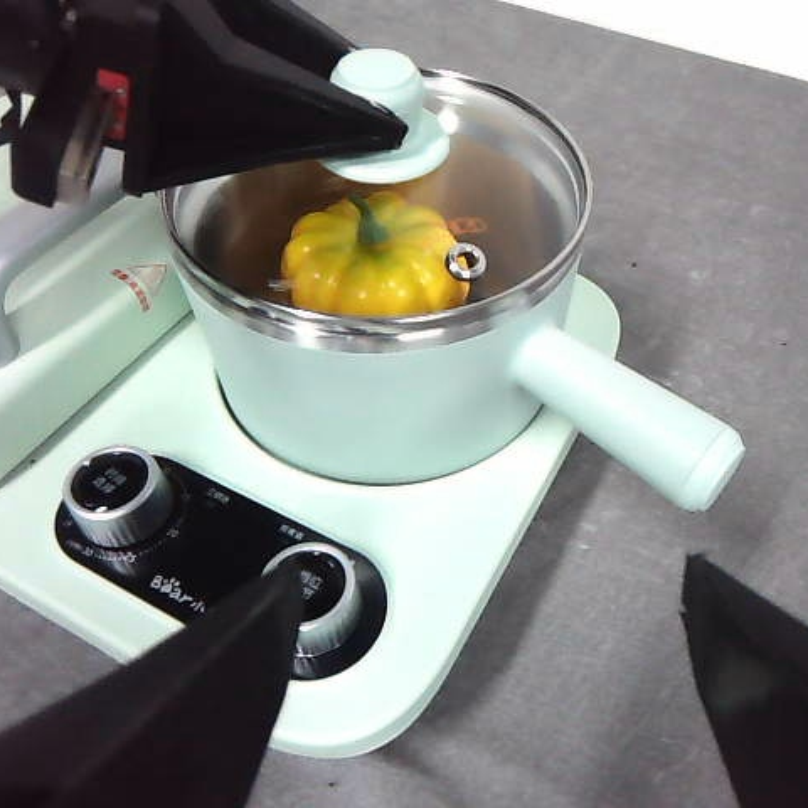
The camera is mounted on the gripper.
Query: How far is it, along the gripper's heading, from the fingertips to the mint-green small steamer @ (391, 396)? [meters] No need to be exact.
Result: 0.14 m
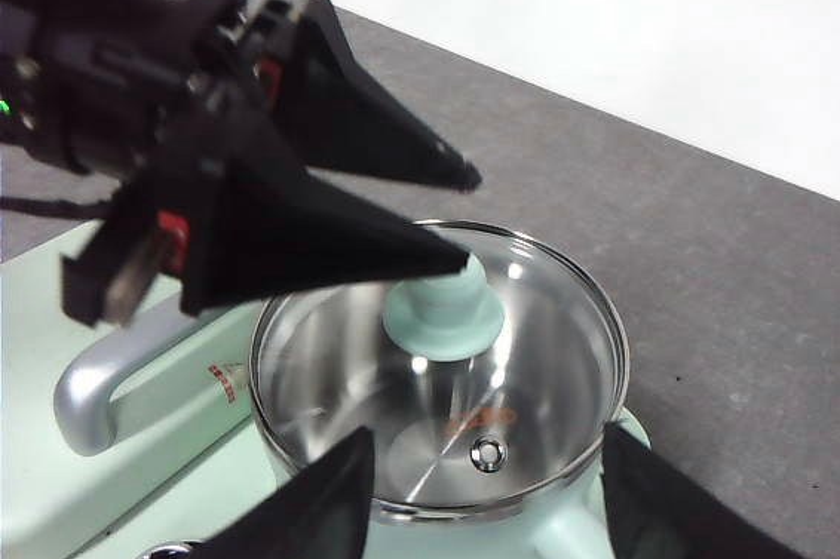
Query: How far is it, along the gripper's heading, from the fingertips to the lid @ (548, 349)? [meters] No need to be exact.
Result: 0.18 m
